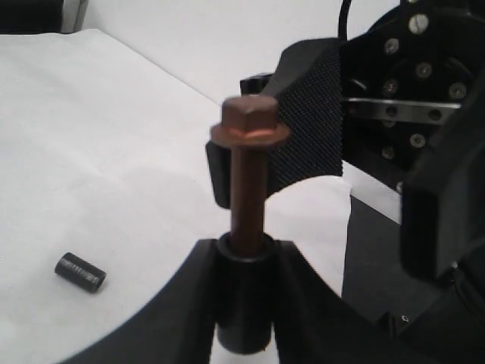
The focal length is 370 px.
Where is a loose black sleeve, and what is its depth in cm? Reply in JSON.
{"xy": [79, 274], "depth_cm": 27.2}
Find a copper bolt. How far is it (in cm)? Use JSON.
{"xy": [249, 171], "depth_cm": 9.2}
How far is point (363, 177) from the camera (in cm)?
65.8
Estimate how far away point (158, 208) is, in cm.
38.7
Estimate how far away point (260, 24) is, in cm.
62.8
